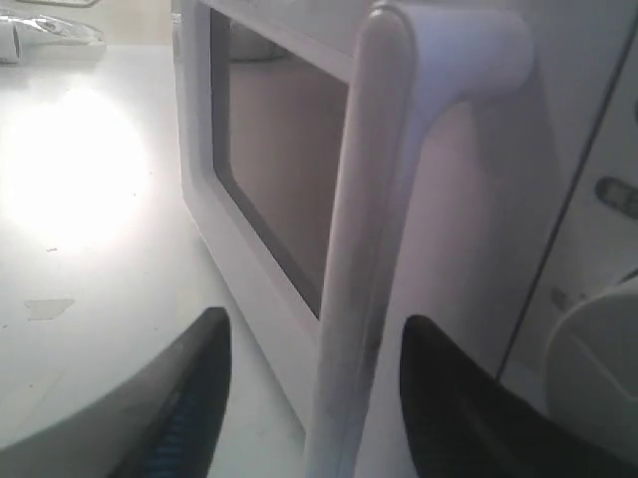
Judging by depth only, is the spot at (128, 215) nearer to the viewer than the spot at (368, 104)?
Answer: no
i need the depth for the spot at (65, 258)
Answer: Estimated at 374 millimeters.
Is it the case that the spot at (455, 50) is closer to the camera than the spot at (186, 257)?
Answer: yes
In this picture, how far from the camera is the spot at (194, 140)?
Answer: Depth: 353 millimeters.
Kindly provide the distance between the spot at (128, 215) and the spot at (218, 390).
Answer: Roughly 364 millimeters in a straight line.
